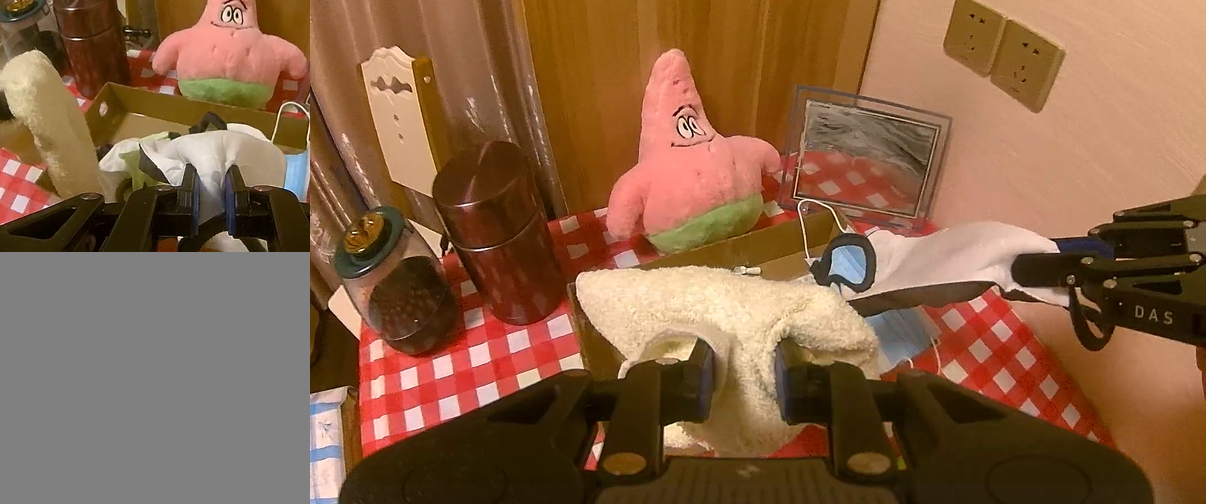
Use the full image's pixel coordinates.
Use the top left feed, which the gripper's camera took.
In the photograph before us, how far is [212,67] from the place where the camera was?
0.476 m

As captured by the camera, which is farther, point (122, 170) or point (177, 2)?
point (177, 2)

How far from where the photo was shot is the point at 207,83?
0.491 meters

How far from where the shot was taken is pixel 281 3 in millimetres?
521

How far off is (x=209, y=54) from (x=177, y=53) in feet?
0.213

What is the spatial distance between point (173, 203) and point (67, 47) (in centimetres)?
50.4

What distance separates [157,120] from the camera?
557 millimetres

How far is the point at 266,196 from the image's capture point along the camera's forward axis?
0.301ft

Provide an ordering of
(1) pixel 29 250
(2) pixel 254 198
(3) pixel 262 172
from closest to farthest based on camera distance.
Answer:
(1) pixel 29 250, (2) pixel 254 198, (3) pixel 262 172

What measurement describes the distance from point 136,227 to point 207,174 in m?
0.059

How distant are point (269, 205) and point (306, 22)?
1.763 feet

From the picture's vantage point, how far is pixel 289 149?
0.474 m

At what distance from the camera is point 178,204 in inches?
3.91

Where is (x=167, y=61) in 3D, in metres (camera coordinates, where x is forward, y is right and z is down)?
(0.533, 0.018, -0.103)

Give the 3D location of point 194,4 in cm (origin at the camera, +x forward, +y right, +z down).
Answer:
(58.4, 6.9, -22.1)

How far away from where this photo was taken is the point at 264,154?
14.8cm

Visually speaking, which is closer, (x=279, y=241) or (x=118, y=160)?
(x=279, y=241)
